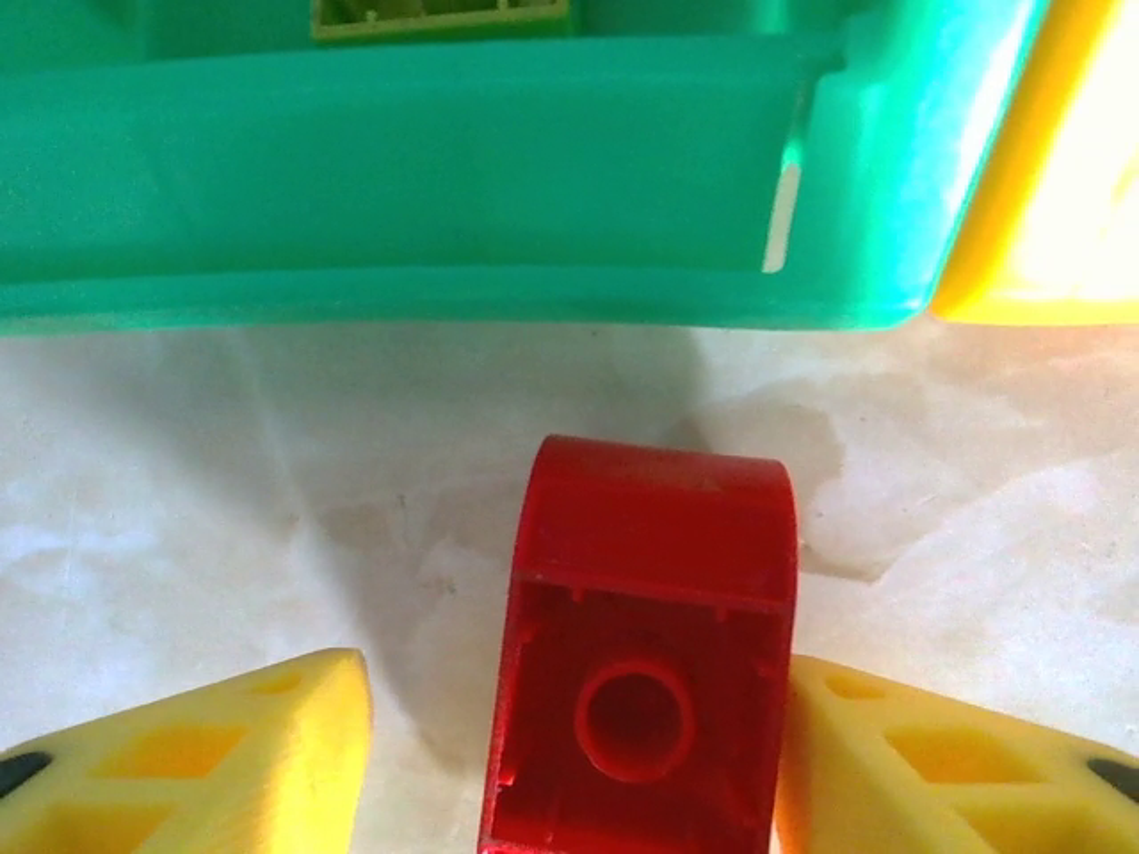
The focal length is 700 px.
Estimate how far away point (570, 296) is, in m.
0.073
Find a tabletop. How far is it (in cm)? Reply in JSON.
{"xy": [178, 499], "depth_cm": 11.0}
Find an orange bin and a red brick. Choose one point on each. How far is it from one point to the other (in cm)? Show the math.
Orange bin: pixel (1050, 178), depth ≈ 5.7 cm
Red brick: pixel (643, 657), depth ≈ 7.4 cm
Gap in the image plane ≈ 5.5 cm
Depth gap = 7.4 − 5.7 = 1.7 cm
Total distance = √(gap in the image plane² + depth gap²) = √(5.5² + 1.7²) = 5.8 cm
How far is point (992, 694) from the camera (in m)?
0.095
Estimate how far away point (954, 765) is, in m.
0.072
